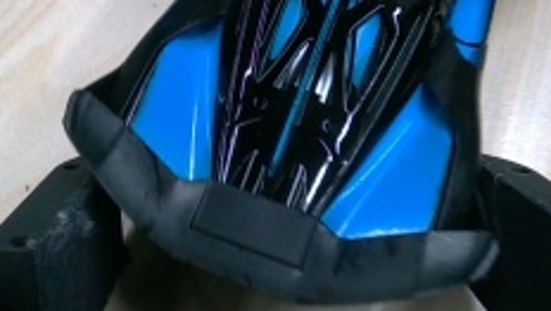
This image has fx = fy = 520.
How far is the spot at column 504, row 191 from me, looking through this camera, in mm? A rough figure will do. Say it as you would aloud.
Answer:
eighty-one millimetres
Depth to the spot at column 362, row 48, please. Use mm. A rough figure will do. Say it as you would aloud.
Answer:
eighty-two millimetres
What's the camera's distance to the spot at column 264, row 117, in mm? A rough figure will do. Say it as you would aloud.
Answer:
seventy-seven millimetres
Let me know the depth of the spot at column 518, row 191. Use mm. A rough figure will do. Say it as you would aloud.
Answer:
seventy-eight millimetres
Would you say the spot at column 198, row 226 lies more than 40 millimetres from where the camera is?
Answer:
yes
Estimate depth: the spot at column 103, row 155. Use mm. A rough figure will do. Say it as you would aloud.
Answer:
seventy millimetres
